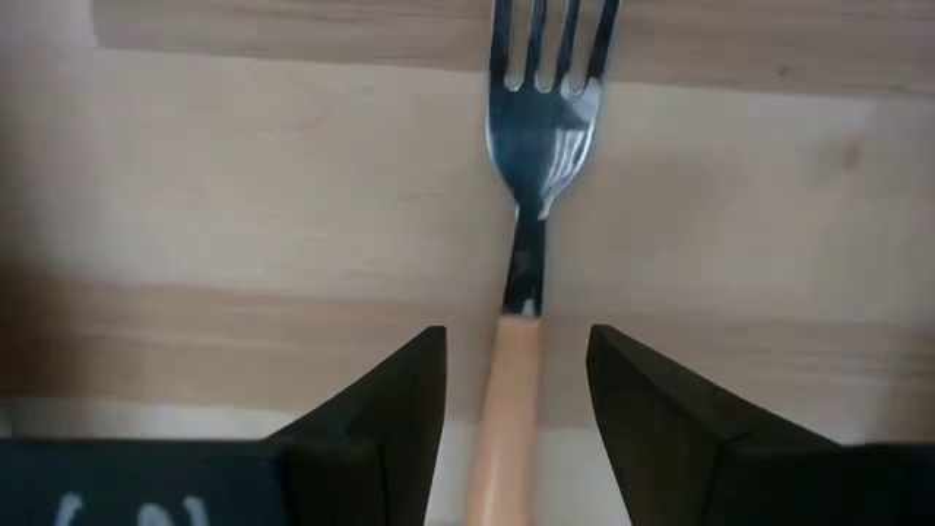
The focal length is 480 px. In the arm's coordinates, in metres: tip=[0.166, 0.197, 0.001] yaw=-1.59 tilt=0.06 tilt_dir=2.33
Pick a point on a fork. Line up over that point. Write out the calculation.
Fork: pixel (541, 119)
Going straight down, the gripper lands at: (516, 339)
Gap right in the picture ~ 0.004 m
Gap up in the picture ~ 0.049 m
Picture right, in the arm's axes = (cos(yaw), sin(yaw)) = (cos(-1.59), sin(-1.59)) = (-0.019, -1.000)
Picture up, in the arm's axes = (-sin(yaw), cos(yaw)) = (1.000, -0.019)
Move = gap right * picture right + gap up * picture up = 0.004 * (-0.019, -1.000) + 0.049 * (1.000, -0.019) = (0.049, -0.005) m
New position = tip + move = (0.166, 0.197) + (0.049, -0.005) = (0.215, 0.192) m
Distance to move = sqrt(0.049**2 + (-0.005)**2) = 0.049 m
Already lined up (within 0.02 m)? 0.049 >= 0.02, so no
